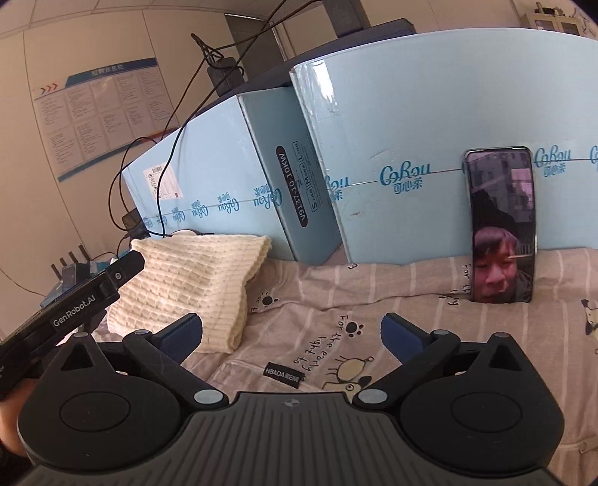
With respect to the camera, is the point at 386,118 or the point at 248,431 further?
the point at 386,118

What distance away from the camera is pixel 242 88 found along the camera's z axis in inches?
14.82

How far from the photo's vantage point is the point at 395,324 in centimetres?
11.8

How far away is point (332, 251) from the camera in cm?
45.5

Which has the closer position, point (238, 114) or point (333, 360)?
point (333, 360)

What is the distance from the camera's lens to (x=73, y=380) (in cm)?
4.7

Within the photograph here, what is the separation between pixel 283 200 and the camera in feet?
1.18

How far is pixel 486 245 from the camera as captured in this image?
22.4cm

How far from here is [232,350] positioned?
0.991ft

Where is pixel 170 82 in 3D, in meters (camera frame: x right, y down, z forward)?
(-1.060, -1.491, 2.005)

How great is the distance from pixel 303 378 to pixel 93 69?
2464 mm

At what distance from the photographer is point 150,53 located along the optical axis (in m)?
1.80

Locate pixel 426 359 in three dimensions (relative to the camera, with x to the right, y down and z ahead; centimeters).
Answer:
(3.9, 3.2, 6.9)

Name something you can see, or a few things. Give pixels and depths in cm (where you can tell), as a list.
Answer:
- cream knit (187,284): 38.0 cm
- striped pink bedsheet (411,318)
- phone (501,224): 21.1 cm

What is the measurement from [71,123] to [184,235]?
1.85m

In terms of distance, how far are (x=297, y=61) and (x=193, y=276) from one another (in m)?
0.33

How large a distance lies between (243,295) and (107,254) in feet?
5.88

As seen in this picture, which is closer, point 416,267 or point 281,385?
point 281,385
